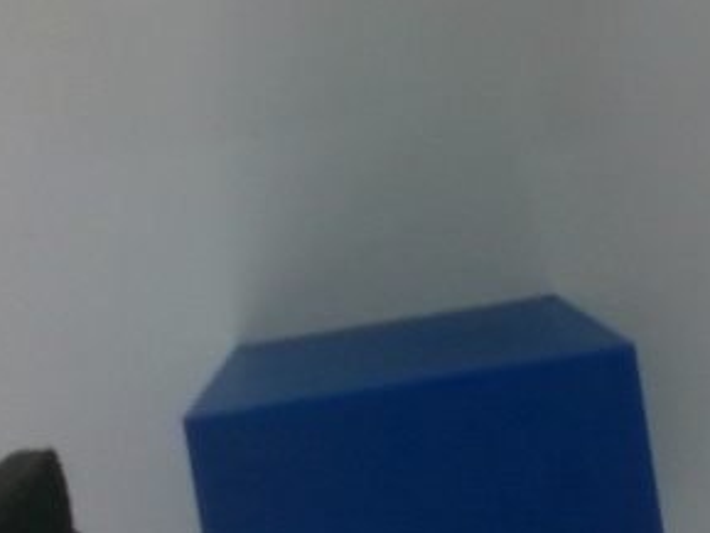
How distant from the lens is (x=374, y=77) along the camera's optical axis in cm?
16.9

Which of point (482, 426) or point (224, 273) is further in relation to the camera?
point (224, 273)

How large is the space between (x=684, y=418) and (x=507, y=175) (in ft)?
0.158

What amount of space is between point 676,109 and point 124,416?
9.9cm

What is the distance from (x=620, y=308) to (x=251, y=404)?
0.219 feet

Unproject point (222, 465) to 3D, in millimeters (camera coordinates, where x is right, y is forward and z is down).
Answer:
(-16, 134, 24)

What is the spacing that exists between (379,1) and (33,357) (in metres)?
0.078

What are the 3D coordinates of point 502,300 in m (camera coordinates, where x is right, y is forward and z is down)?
(0.023, 0.172, 0.005)

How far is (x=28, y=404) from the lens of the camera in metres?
0.180

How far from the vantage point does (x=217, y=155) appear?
171 mm

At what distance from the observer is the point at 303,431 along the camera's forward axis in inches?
5.24

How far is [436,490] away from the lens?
0.133 m

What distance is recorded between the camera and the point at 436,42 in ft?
0.554

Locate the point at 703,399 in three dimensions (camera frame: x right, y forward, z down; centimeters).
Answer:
(5.5, 17.5, 2.1)

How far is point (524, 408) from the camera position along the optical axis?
133 millimetres

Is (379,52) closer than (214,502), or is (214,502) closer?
(214,502)

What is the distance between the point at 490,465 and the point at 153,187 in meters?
0.072

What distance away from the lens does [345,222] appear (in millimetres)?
171

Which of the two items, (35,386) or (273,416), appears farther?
(35,386)

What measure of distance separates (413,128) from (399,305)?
0.027 m

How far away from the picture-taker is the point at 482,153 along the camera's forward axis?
0.170 m
